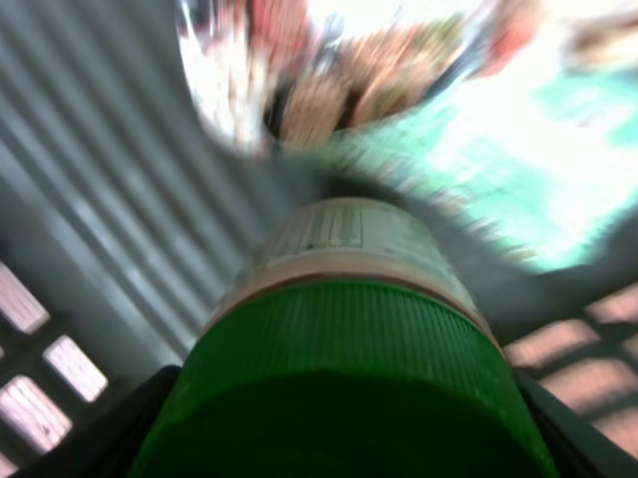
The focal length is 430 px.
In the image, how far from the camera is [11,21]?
15.2 cm

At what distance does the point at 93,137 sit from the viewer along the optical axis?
164 mm

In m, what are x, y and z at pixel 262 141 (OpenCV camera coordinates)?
(-0.012, -0.021, 0.095)

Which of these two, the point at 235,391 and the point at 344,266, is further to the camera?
the point at 344,266

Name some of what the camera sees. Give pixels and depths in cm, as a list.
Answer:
- green-capped bottle (342, 331): 6.3 cm

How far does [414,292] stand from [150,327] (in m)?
0.147

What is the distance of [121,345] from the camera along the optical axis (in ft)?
0.611

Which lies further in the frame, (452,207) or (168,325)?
(168,325)

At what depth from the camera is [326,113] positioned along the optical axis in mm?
93

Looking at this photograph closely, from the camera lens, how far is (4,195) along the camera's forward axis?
0.168m

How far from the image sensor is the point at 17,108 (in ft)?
0.531

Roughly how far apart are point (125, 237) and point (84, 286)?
2.7cm

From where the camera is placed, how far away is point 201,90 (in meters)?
0.089

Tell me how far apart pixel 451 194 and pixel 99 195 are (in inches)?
5.20

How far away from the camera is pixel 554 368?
14.8 centimetres

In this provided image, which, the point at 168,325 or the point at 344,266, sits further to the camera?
the point at 168,325

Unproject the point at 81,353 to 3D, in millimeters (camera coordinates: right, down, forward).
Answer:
(-92, 45, 173)

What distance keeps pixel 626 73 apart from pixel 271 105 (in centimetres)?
10.6
